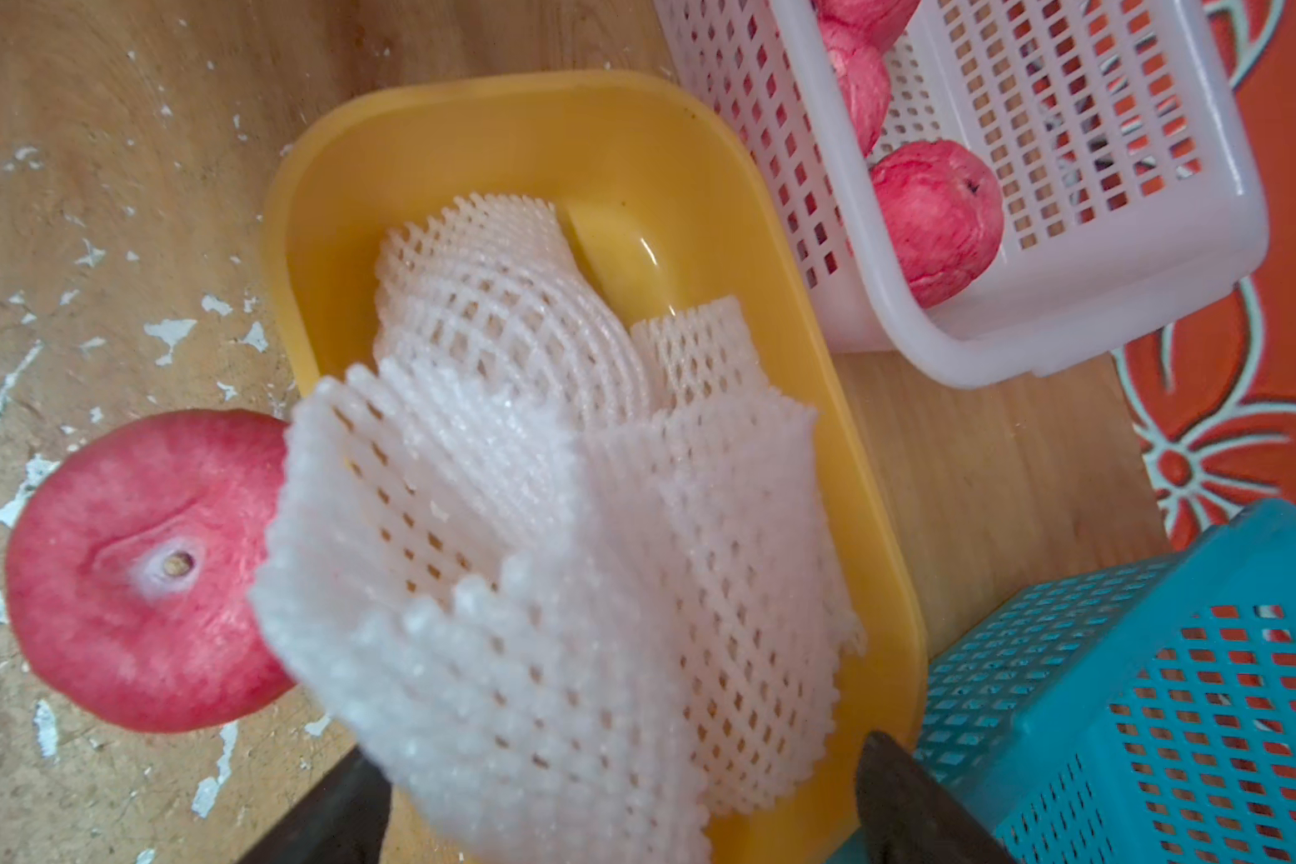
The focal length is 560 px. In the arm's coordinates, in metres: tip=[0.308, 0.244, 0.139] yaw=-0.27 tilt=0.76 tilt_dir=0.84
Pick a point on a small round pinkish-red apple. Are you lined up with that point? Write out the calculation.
Small round pinkish-red apple: pixel (135, 553)
Spot straight below the gripper: (497, 659)
Error right in the picture ≈ -0.092 m
Error up in the picture ≈ 0.033 m
Picture right, in the arm's axes = (cos(yaw), sin(yaw)) = (cos(-0.27), sin(-0.27)) = (0.964, -0.267)
Picture up, in the arm's axes = (-sin(yaw), cos(yaw)) = (0.267, 0.964)
Move = error right * picture right + error up * picture up = -0.092 * (0.964, -0.267) + 0.033 * (0.267, 0.964) = (-0.080, 0.056) m
Goal = tip + move = (0.308, 0.244) + (-0.080, 0.056) = (0.228, 0.300) m
Length of the move = sqrt((-0.080)^2 + 0.056^2) = 0.098 m
Lined up (within 0.02 m)? 0.098 >= 0.02, so no
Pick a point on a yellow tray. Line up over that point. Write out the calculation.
Yellow tray: pixel (606, 143)
Spot straight below the gripper: (497, 659)
Error right in the picture ≈ 0.026 m
Error up in the picture ≈ 0.184 m
Picture right, in the arm's axes = (cos(yaw), sin(yaw)) = (cos(-0.27), sin(-0.27)) = (0.964, -0.267)
Picture up, in the arm's axes = (-sin(yaw), cos(yaw)) = (0.267, 0.964)
Move = error right * picture right + error up * picture up = 0.026 * (0.964, -0.267) + 0.184 * (0.267, 0.964) = (0.074, 0.170) m
Goal = tip + move = (0.308, 0.244) + (0.074, 0.170) = (0.382, 0.414) m
Length of the move = sqrt(0.074^2 + 0.170^2) = 0.185 m
Lined up to begin with (within 0.02 m)? 0.185 >= 0.02, so no
